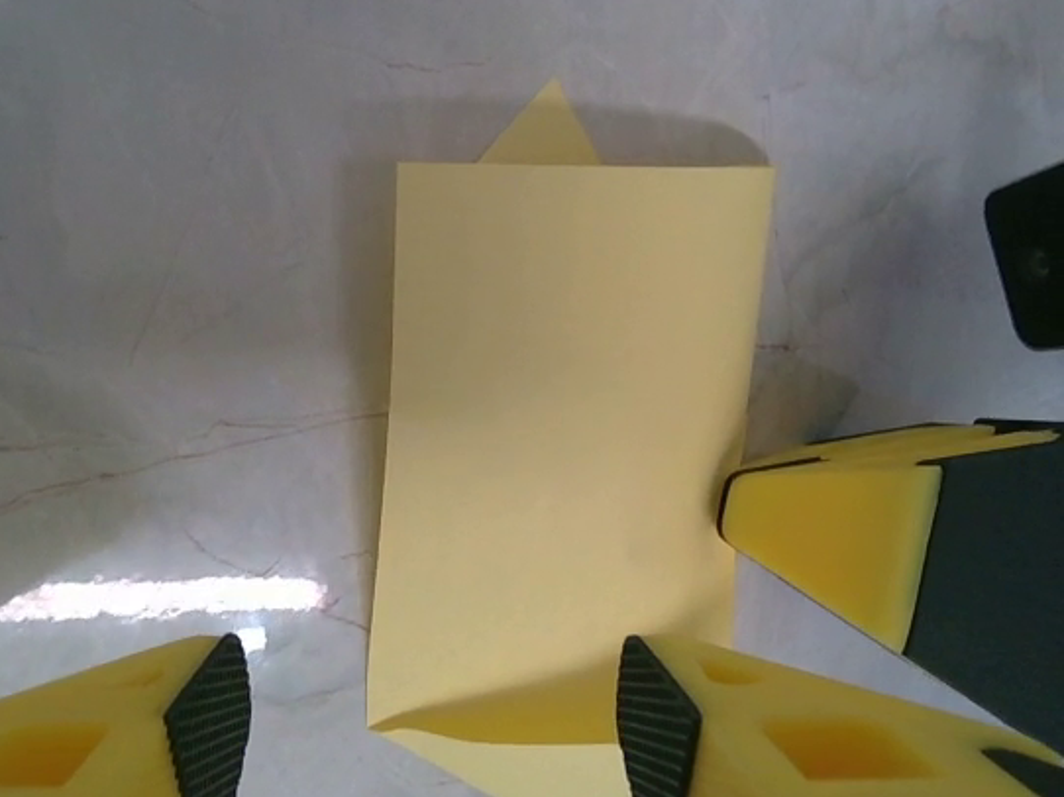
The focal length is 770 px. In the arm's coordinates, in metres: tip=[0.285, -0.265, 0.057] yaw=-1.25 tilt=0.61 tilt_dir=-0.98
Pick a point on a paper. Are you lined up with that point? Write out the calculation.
Paper: pixel (574, 421)
Where the gripper would land if lowered vertically: (293, 543)
Gap right in the picture ≈ 0.055 m
Gap up in the picture ≈ 0.011 m
Picture right, in the arm's axes = (cos(yaw), sin(yaw)) = (cos(-1.25), sin(-1.25)) = (0.315, -0.949)
Picture up, in the arm's axes = (-sin(yaw), cos(yaw)) = (0.949, 0.315)
Move = gap right × picture right + gap up × picture up = 0.055 × (0.315, -0.949) + 0.011 × (0.949, 0.315) = (0.028, -0.049) m
New position = tip + move = (0.285, -0.265) + (0.028, -0.049) = (0.313, -0.314) m
Distance to move = √(0.028² + (-0.049)²) = 0.056 m
Lined up (within 0.02 m)? 0.056 ≥ 0.02, so no
